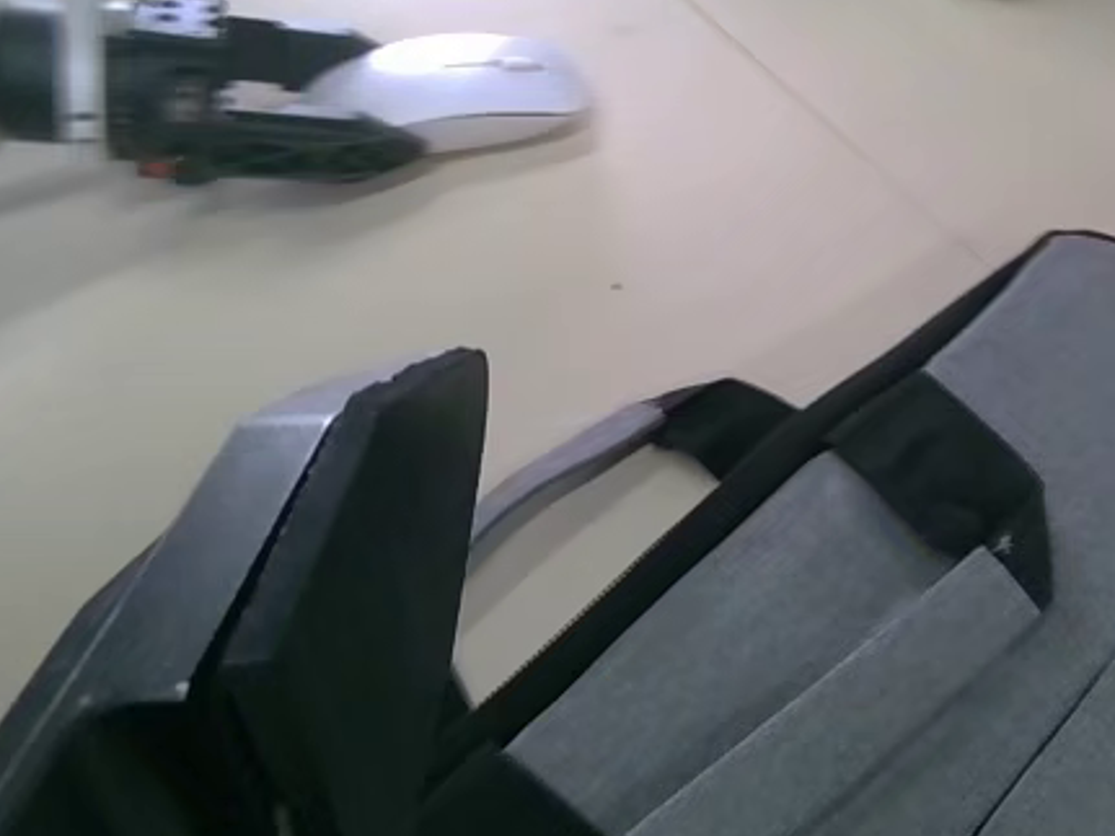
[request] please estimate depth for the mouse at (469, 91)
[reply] I'd say 40.6 cm.
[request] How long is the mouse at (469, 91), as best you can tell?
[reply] Roughly 11.0 cm.
